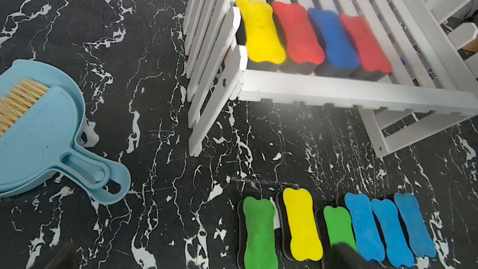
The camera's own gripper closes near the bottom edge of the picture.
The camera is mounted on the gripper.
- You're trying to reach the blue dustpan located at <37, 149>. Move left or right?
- left
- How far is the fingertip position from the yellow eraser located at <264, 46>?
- ~17.0 centimetres
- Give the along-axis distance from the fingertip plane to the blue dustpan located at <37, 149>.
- ~15.8 centimetres
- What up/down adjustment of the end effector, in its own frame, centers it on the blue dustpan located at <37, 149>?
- 6.8 centimetres down
